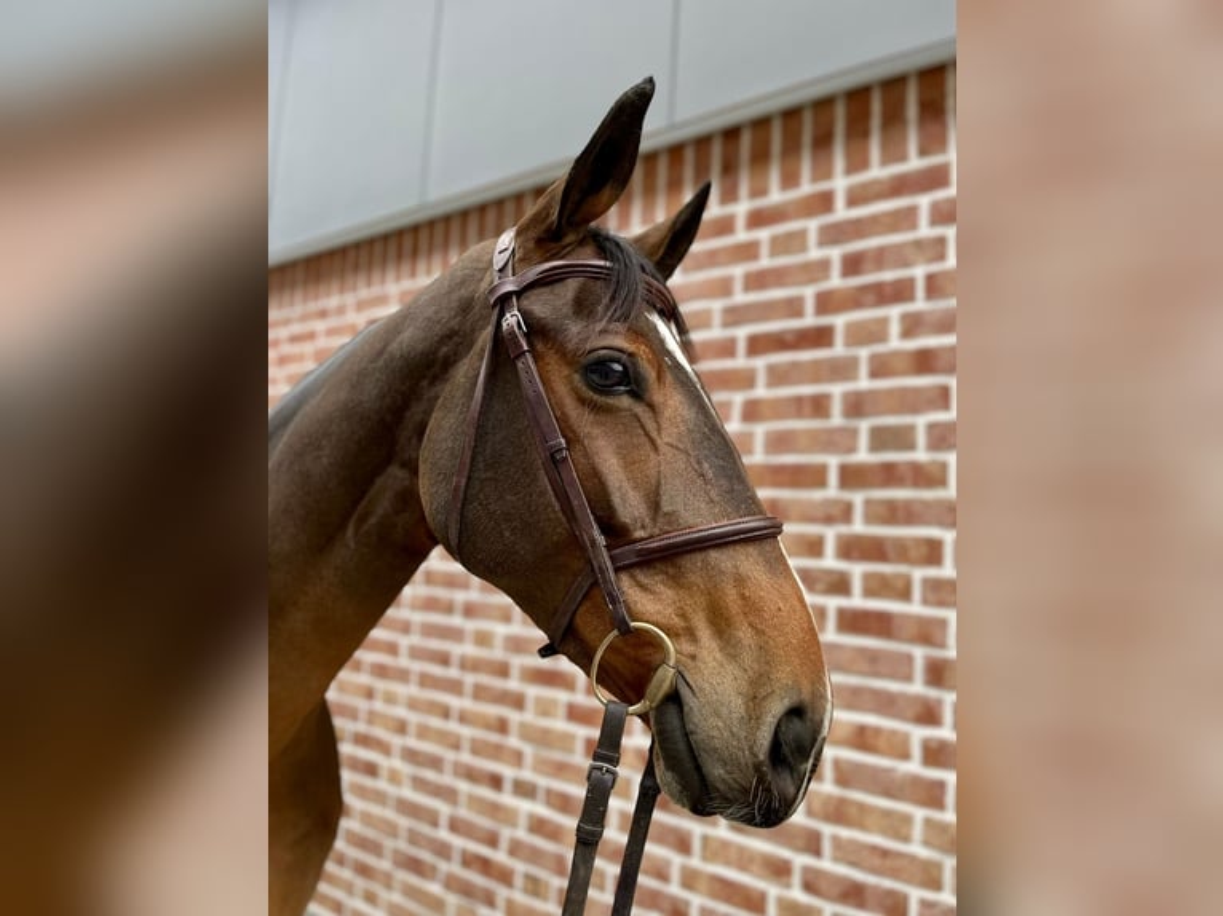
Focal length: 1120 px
[request] The red brick at (896, 401) length? Report lengths in feet.
[reply] 0.6
